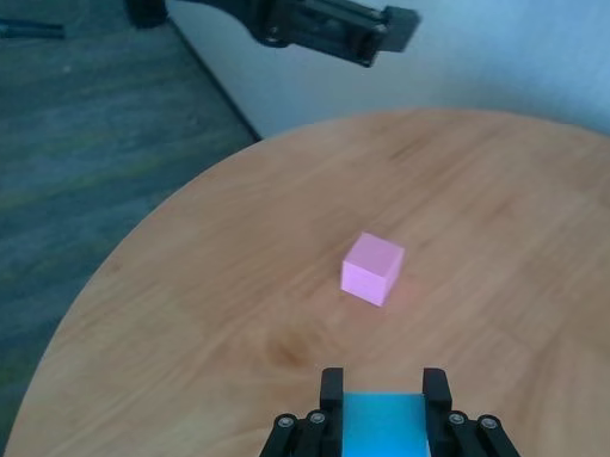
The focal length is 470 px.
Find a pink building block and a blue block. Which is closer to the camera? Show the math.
Pink building block: pixel (371, 264), depth ≈ 30.0 cm
Blue block: pixel (384, 424), depth ≈ 15.4 cm
Comparison: 15.4 < 30.0
Closer to the camera: blue block
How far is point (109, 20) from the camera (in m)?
1.98
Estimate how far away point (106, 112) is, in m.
1.58
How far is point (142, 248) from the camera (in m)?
0.33
